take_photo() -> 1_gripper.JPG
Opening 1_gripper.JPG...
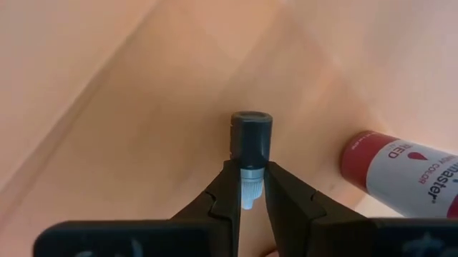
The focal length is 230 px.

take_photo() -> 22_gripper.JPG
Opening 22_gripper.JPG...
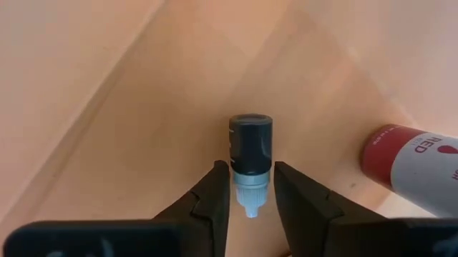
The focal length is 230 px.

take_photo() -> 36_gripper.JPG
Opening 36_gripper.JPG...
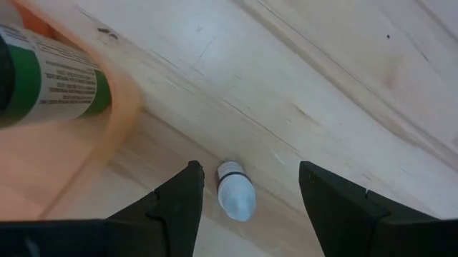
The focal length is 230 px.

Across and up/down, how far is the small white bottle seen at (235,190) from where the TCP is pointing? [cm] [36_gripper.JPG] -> left by 0.8 cm / down by 0.9 cm
